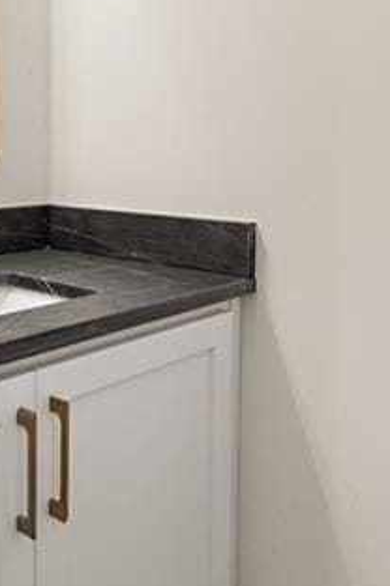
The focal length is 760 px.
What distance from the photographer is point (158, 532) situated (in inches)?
52.6

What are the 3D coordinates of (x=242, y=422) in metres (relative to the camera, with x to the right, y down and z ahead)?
(0.09, 0.24, 1.55)

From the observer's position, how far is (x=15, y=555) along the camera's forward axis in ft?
3.49

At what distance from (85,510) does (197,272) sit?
1.75 ft

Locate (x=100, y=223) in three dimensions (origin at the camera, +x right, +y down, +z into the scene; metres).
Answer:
(-0.21, -0.16, 1.70)

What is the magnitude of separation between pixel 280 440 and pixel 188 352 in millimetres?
281

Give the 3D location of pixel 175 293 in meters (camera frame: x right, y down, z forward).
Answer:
(-0.04, 0.00, 1.33)

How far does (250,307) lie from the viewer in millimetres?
1507

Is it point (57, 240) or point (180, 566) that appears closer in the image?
point (180, 566)

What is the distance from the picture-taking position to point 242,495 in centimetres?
157

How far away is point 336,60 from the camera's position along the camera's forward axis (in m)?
1.32

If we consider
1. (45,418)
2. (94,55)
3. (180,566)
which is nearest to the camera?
(45,418)

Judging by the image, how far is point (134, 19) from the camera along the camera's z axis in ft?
5.16

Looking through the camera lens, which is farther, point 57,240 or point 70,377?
point 57,240

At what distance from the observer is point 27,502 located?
1.07 m

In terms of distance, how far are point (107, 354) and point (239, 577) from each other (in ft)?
2.14

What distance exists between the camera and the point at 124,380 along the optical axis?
3.99 feet

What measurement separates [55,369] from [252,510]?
0.64 m

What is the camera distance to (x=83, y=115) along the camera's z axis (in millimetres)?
1709

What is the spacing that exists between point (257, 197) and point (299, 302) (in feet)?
0.69

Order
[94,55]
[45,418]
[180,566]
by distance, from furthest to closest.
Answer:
[94,55] → [180,566] → [45,418]

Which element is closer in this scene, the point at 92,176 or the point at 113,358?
the point at 113,358

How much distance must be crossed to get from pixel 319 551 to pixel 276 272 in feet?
1.65
